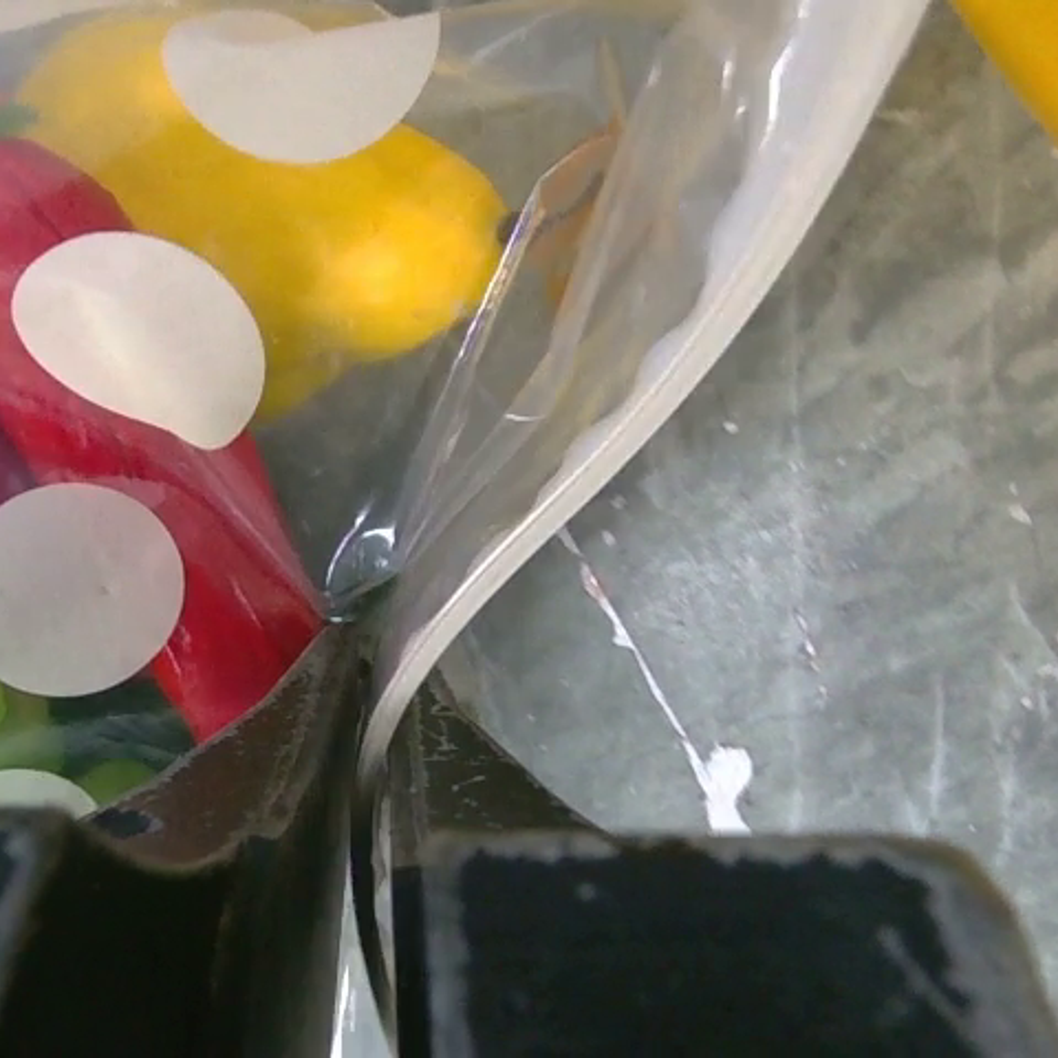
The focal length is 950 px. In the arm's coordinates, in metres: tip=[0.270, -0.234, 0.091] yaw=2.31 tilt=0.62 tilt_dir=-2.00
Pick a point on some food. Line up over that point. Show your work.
Food: pixel (353, 241)
Going straight down, the gripper lands at: (479, 507)
Gap right in the image ≈ -0.008 m
Gap up in the image ≈ 0.060 m
Image right, in the arm's axes = (cos(yaw), sin(yaw)) = (cos(2.31), sin(2.31)) = (-0.674, 0.739)
Image up, in the arm's axes = (-sin(yaw), cos(yaw)) = (-0.739, -0.674)
Move = gap right * image right + gap up * image up = -0.008 * (-0.674, 0.739) + 0.060 * (-0.739, -0.674) = (-0.039, -0.046) m
Goal = tip + move = (0.270, -0.234) + (-0.039, -0.046) = (0.231, -0.280) m
Distance to move = sqrt((-0.039)^2 + (-0.046)^2) = 0.060 m
Lined up before the move (within 0.02 m)? 0.060 >= 0.02, so no
